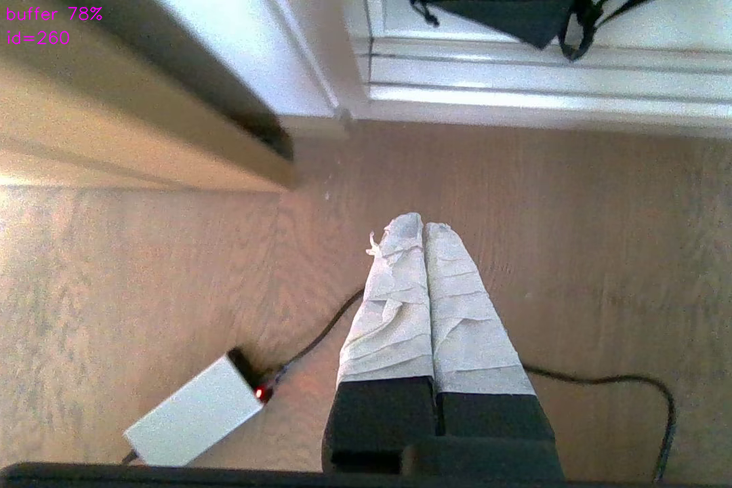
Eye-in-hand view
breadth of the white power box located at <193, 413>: 10.2 cm
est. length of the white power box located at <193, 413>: 22.0 cm
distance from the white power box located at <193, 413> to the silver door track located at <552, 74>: 73.8 cm
